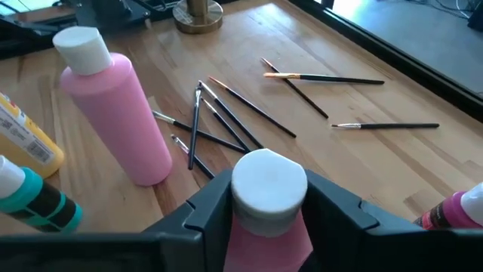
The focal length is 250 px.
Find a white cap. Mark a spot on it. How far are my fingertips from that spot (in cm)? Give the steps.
Where the fingertips would meet: pixel (270, 177), depth ≈ 10.9 cm
White cap: pixel (79, 44), depth ≈ 15.0 cm
Forward = object depth - fingertip depth = 15.0 - 10.9 = 4.1 cm
Right of the fingertips ≈ -11.4 cm
Down from the fingertips ≈ -7.5 cm
Distance = sqrt(forward^2 + right^2 + down^2) = sqrt(4.1^2 + (-11.4)^2 + (-7.5)^2) = 14.2 cm
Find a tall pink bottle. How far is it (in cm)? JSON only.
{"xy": [99, 81], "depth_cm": 16.5}
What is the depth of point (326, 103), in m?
0.346
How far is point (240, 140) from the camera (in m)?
0.303
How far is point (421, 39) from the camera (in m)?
2.010
